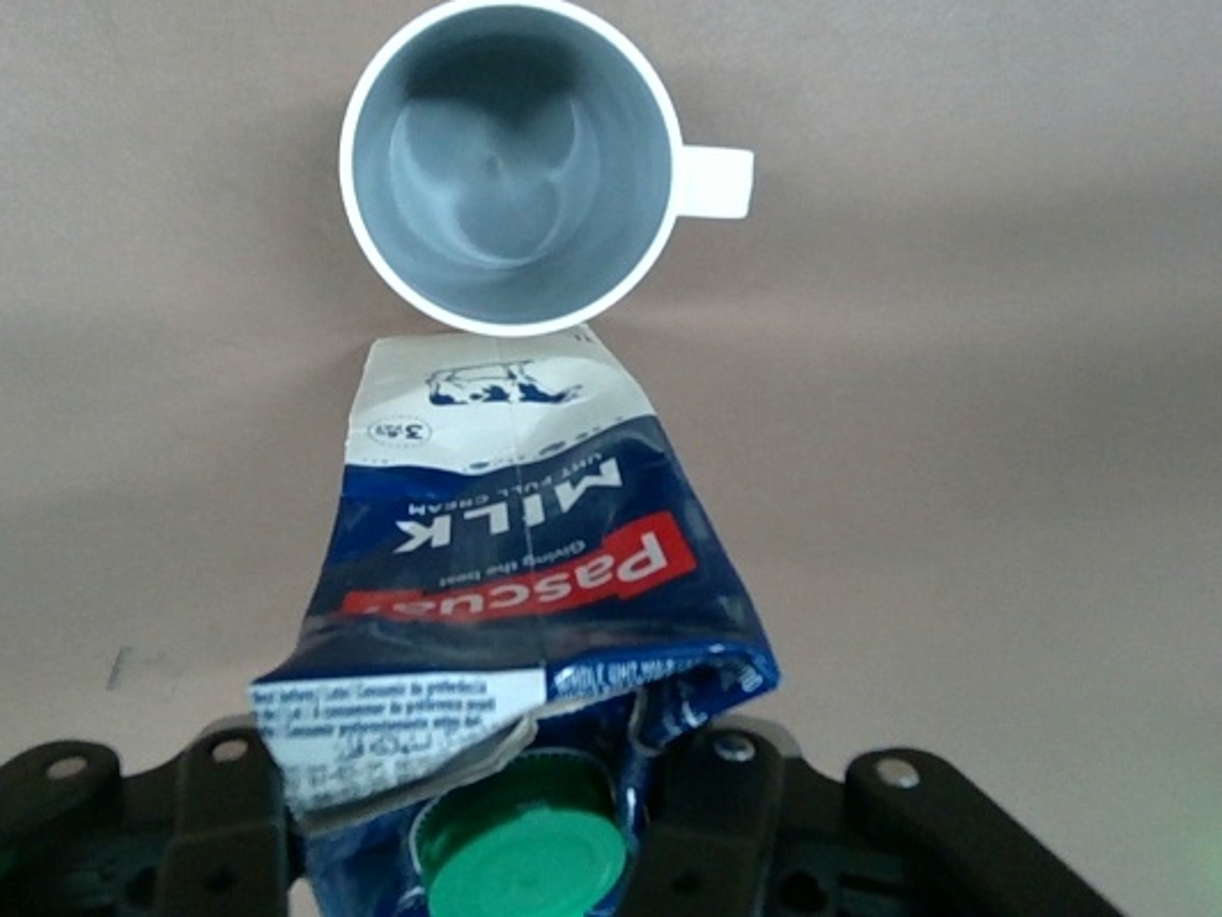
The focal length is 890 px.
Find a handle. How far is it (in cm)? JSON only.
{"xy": [710, 180], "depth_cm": 23.2}
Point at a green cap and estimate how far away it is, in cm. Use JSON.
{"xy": [522, 842], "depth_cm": 12.0}
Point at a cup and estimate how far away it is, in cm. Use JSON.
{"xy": [522, 175], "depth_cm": 30.7}
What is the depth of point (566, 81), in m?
0.285
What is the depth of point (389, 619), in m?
0.127
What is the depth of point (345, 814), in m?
0.113
